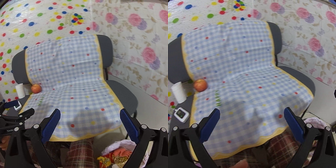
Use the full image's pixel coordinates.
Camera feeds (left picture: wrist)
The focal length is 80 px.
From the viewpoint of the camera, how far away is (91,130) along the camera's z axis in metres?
0.279

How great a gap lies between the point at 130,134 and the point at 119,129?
75.7 cm

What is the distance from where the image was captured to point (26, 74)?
499mm

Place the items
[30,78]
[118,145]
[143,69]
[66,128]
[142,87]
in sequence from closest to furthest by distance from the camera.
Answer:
[66,128]
[118,145]
[143,69]
[142,87]
[30,78]

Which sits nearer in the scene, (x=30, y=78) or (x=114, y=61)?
(x=30, y=78)

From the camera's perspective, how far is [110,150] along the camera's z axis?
0.303 metres

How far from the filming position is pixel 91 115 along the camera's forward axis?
1.024 ft

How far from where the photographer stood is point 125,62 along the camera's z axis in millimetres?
570

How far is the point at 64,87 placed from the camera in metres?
0.563

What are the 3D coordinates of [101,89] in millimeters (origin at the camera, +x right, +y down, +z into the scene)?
(107, 32, 485)

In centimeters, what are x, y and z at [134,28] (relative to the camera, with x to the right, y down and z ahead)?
(33.9, -40.4, 37.2)

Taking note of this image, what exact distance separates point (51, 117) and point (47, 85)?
547 millimetres

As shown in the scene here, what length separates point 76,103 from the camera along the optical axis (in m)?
0.384

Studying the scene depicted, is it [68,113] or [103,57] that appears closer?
[68,113]

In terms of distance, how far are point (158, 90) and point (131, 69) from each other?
26.6cm

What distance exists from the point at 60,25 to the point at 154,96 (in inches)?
38.90

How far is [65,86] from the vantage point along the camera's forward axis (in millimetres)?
573
